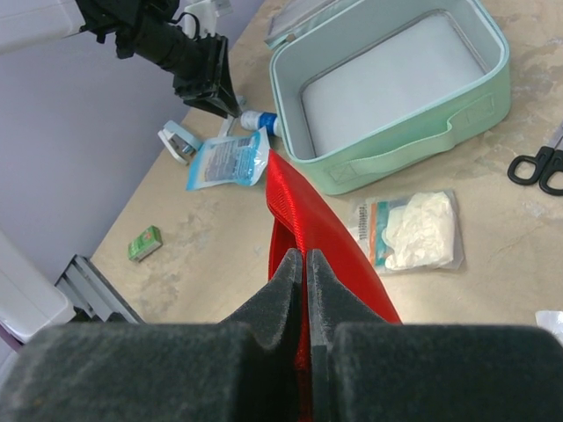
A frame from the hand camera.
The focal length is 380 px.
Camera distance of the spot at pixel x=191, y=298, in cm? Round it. about 55 cm
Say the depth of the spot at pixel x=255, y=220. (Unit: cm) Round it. about 55 cm
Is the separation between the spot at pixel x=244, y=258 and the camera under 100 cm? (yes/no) yes
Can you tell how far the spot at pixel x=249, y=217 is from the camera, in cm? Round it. about 55 cm
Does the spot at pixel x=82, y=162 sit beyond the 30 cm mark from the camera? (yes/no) yes
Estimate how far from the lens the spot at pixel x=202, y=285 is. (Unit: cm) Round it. about 55 cm
